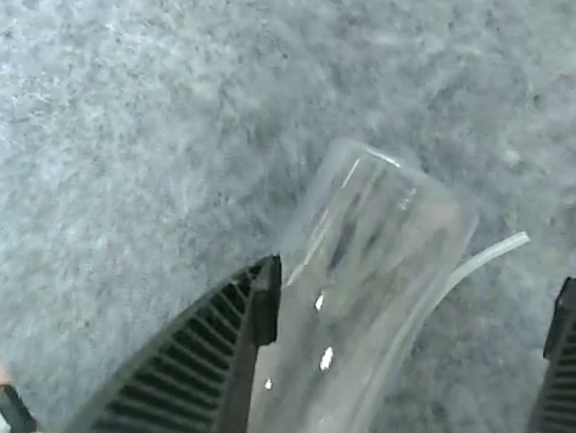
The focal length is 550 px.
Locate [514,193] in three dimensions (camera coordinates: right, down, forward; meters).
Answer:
(0.072, -0.007, 0.170)

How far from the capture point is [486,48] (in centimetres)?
17.6

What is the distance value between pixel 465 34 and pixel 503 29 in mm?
13

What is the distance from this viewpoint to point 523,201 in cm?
16.9

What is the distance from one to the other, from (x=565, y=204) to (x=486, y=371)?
0.058m

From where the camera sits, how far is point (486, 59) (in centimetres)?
17.5

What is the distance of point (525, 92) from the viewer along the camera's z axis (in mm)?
172

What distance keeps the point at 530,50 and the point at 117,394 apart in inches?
6.19

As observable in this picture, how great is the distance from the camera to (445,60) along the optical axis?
7.00 inches

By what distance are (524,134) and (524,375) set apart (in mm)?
75

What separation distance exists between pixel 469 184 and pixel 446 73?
38 mm

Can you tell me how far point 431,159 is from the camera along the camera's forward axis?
0.576 feet

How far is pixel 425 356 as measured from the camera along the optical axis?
17.2 centimetres

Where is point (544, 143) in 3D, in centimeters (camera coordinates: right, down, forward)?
(8.3, -2.3, 17.0)

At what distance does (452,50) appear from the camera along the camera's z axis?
0.178 m

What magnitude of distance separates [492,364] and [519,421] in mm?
18

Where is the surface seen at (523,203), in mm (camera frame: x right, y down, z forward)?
(75, -4, 169)

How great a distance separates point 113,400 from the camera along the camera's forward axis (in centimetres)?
9.1
